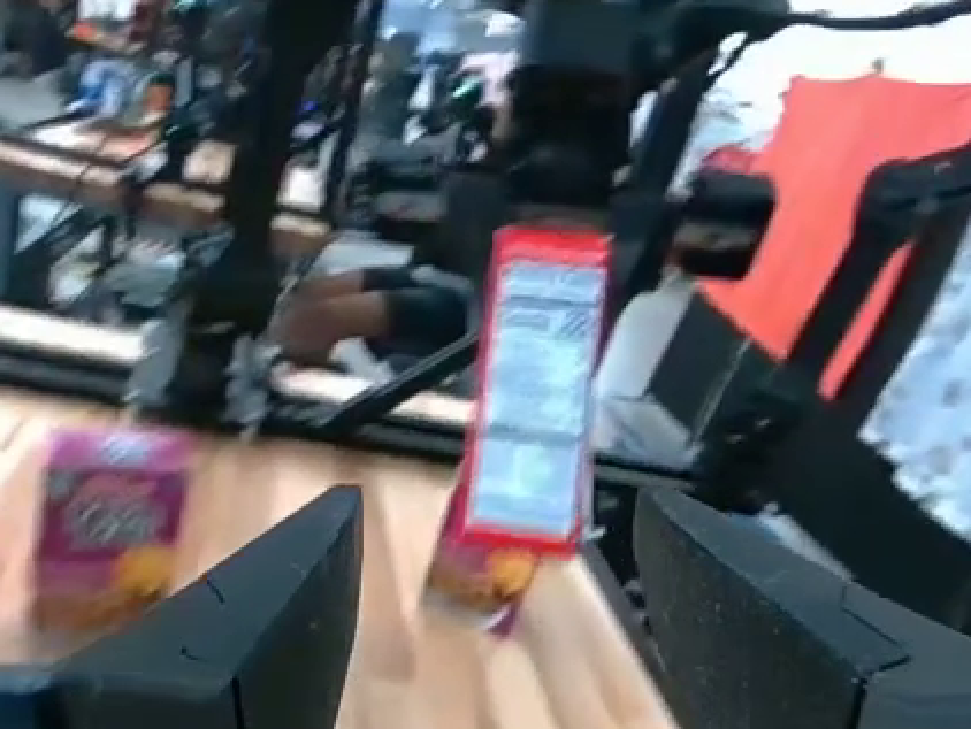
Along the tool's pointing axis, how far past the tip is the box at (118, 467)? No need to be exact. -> 26 cm
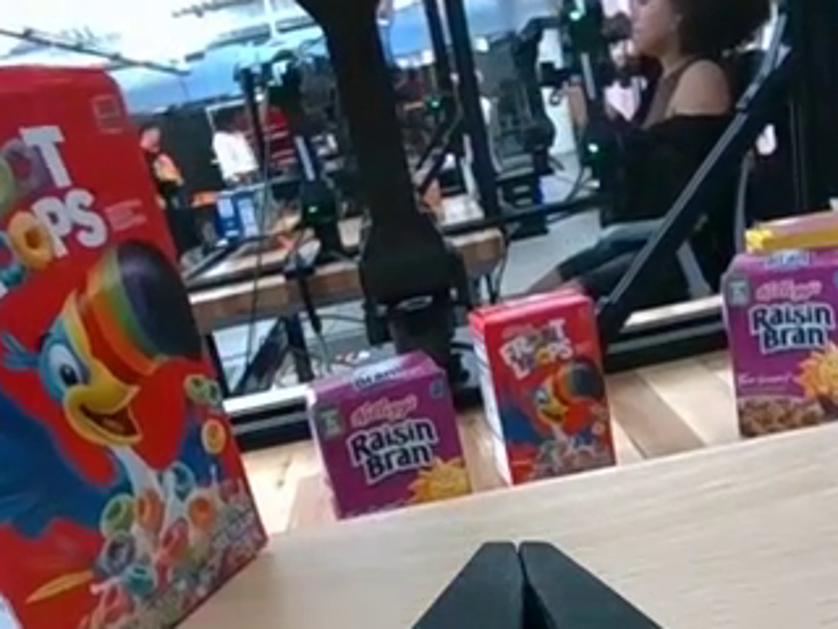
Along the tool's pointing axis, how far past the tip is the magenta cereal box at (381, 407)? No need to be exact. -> 33 cm
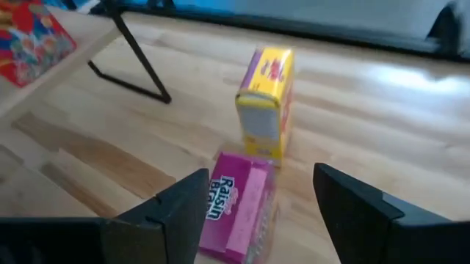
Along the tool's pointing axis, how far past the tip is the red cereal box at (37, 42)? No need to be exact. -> 15 cm
